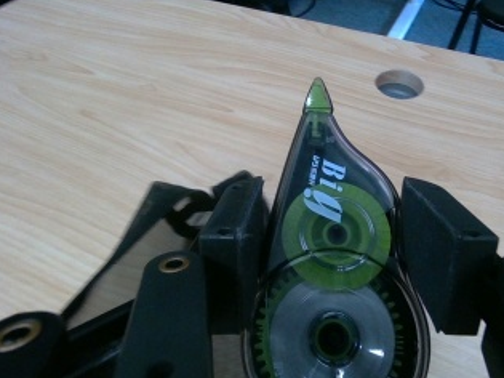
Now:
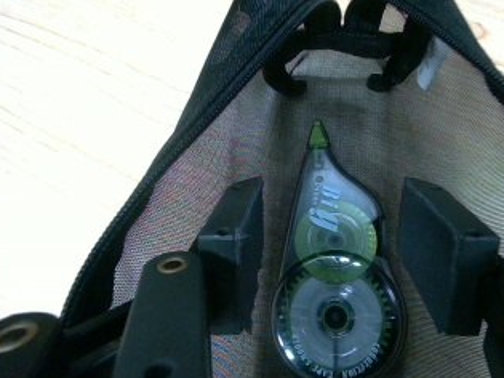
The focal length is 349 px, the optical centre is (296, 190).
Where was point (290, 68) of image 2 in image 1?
[193, 222]
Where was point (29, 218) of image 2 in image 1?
out of view
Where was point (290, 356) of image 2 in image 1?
out of view
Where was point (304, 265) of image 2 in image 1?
moved
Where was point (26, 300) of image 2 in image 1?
out of view
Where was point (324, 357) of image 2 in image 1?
out of view
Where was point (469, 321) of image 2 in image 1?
on the gripper
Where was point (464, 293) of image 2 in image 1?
on the gripper
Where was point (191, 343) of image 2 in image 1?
on the gripper
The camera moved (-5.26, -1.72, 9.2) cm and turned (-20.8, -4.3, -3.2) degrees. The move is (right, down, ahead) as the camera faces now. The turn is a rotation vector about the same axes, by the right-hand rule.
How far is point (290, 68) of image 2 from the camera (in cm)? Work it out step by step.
Same point in image 1: (193, 222)
Lens distortion: small
With the camera's turn undone = (193, 222) rotated by (20.8, 4.3, 3.2) degrees = (220, 88)
Parallax in x = 220 - 290 = -70 px
Pixels from centre = 220 - 296 = -76 px
Depth = (focal length * move right - pixels from centre * move ahead) / parallax = (349 * (-5.26) - (-76) * 9.2) / (-70) = (-1835.74 - (-699.2)) / (-70) = -1136.54 / (-70) = 16.2 cm
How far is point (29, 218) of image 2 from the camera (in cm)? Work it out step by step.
Same point in image 1: out of view, so can't triangulate
Depth by eye ~ 15.7 cm
